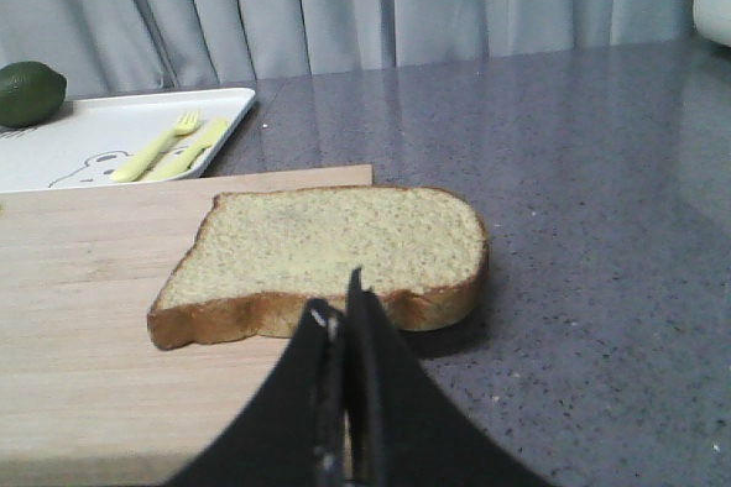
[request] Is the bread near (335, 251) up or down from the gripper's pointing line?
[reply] down
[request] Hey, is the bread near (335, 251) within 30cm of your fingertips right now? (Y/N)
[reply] Y
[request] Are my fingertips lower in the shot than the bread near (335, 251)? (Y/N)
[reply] Y
